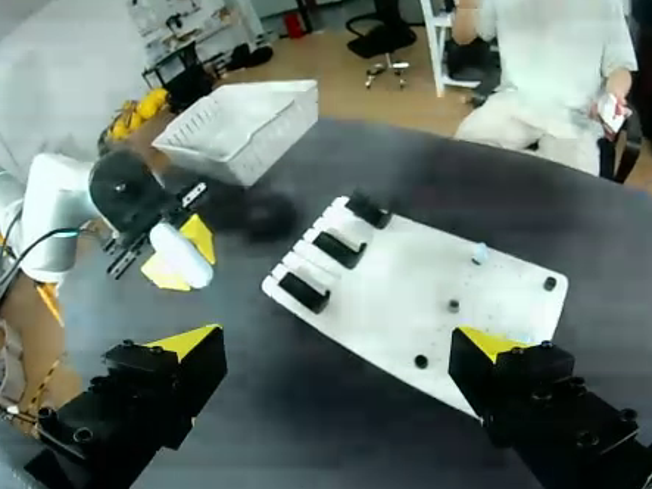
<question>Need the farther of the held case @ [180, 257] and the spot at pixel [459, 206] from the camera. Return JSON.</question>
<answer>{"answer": "spot at pixel [459, 206]"}</answer>
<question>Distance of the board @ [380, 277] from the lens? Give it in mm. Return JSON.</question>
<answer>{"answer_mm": 319}</answer>
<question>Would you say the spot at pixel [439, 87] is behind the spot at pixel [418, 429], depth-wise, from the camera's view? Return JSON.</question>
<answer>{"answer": true}</answer>
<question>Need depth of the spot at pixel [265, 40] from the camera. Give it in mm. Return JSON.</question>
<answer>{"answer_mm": 4254}</answer>
